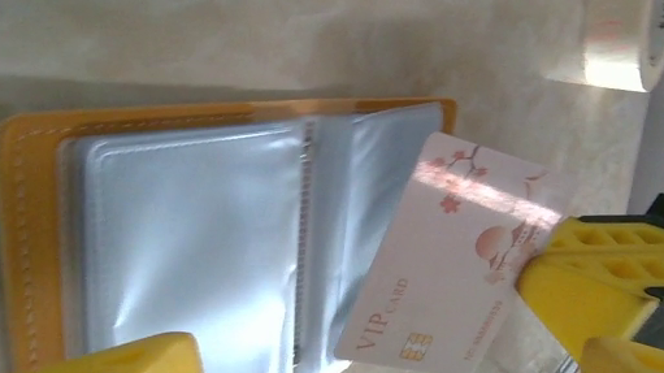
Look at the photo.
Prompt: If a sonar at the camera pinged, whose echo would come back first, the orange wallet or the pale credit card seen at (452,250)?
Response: the orange wallet

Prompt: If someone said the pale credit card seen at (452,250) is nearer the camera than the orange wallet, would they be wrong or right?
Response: wrong

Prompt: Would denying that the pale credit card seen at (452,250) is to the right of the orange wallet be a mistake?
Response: yes

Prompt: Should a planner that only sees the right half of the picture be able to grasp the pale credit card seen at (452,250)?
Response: yes

